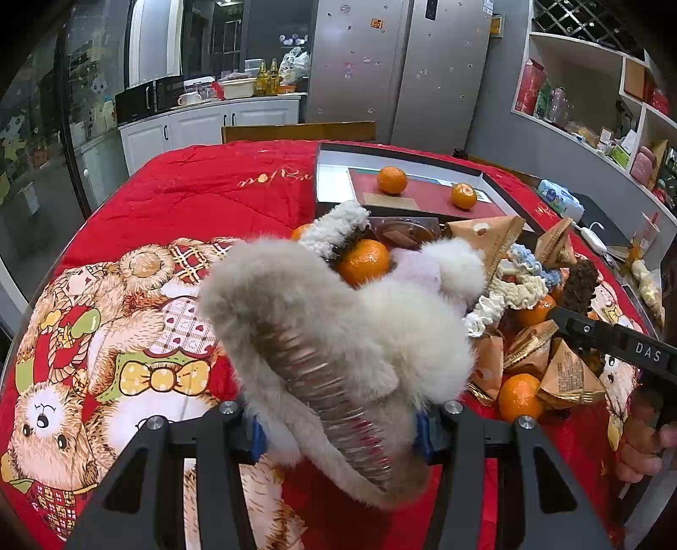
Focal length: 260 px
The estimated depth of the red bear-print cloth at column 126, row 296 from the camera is 17.4 cm.
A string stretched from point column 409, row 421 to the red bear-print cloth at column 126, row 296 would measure 23.8 cm.
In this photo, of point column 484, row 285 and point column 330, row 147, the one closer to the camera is point column 484, row 285.
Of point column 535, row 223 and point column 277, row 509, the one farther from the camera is point column 535, row 223.
